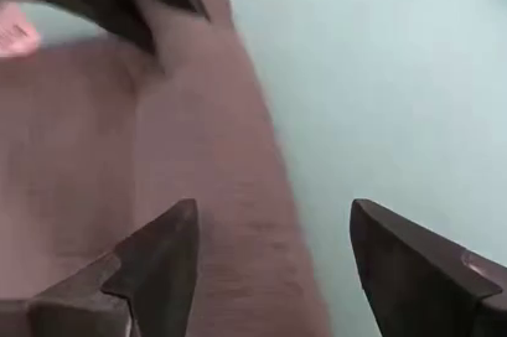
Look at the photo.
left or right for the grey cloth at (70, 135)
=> left
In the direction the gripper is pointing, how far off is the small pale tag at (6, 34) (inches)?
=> ~5.2 in
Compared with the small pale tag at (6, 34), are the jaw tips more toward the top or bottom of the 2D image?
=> bottom
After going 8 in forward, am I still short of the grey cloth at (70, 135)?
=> no
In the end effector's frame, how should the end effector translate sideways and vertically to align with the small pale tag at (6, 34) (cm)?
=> 13.9 cm to the left; 4.0 cm up
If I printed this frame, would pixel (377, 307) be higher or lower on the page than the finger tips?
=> lower
